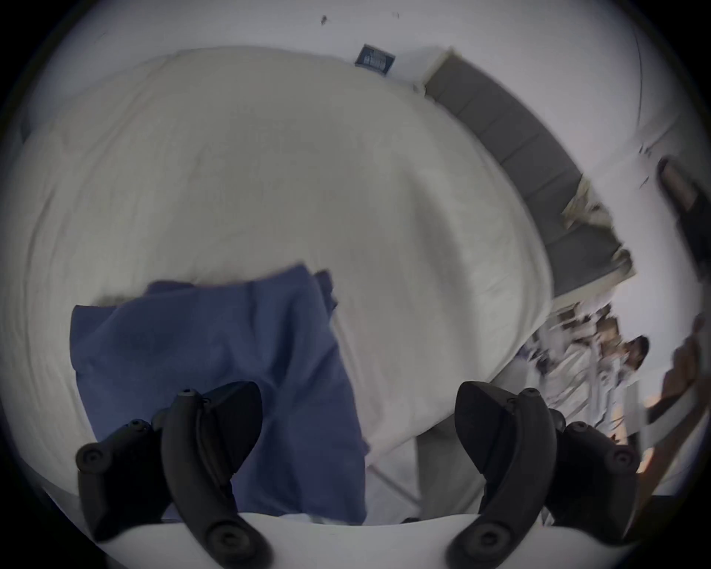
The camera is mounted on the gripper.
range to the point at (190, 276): 14.5cm
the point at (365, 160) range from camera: 28.5cm
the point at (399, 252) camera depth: 25.8cm
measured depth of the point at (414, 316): 24.0cm
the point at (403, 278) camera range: 24.9cm
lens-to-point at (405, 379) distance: 21.0cm
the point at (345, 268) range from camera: 21.8cm
